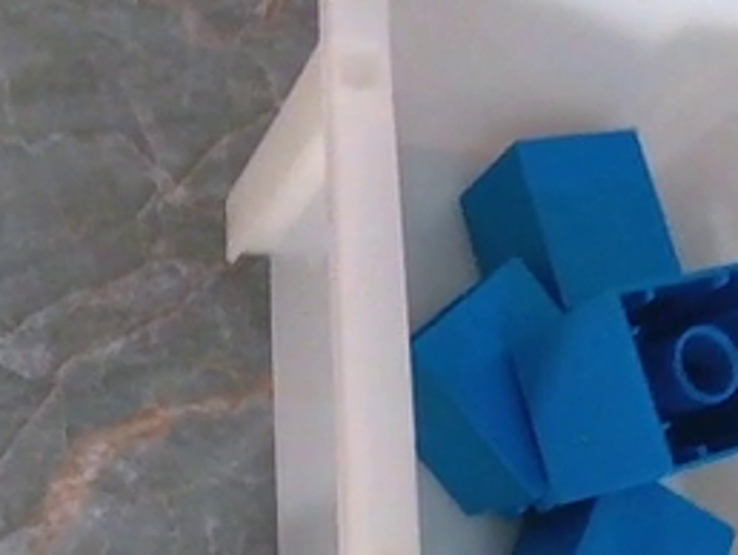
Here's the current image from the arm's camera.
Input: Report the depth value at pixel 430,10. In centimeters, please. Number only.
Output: 20.0
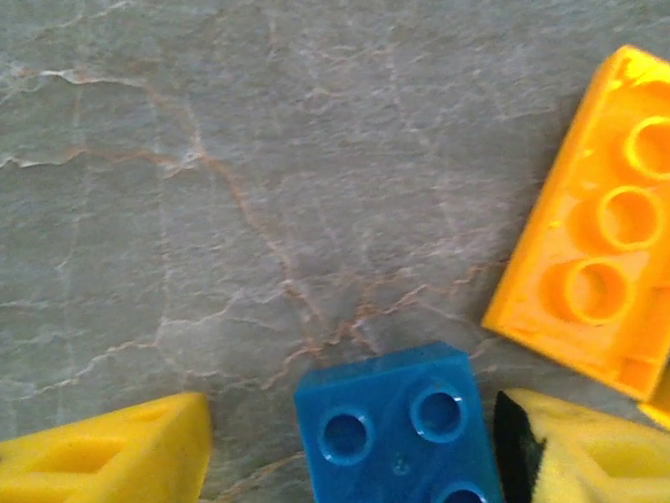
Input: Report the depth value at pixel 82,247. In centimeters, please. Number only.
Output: 10.1
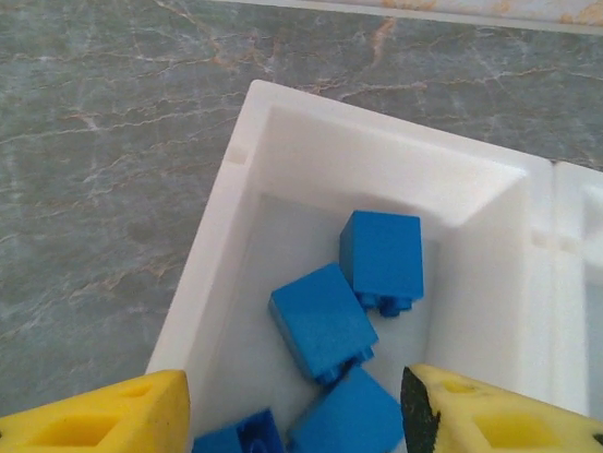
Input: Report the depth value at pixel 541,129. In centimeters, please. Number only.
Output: 27.6
